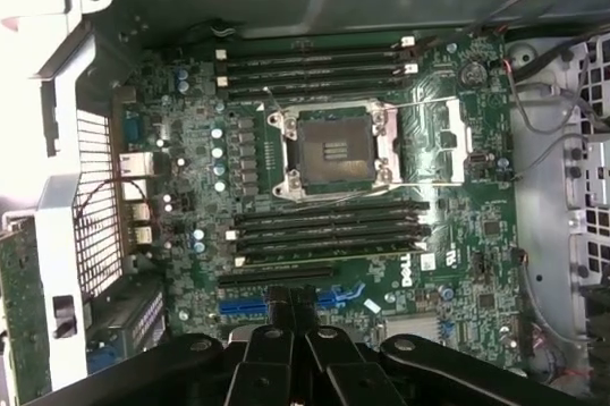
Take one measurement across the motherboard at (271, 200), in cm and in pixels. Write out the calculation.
Real size ≈ 30.5 cm
Opposite edges: (126, 200), (513, 200)
Size in the image = 513 − 126 = 387 px
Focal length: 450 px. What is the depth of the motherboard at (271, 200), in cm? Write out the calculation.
Depth = focal length × real size / size in the image = 450 × 30.5 / 387 = 35.5 cm
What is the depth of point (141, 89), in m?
0.349
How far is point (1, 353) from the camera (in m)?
0.291
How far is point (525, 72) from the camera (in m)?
0.369
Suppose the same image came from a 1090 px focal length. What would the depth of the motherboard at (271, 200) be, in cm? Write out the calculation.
Depth = focal length × real size / size in the image = 1090 × 30.5 / 387 = 85.9 cm
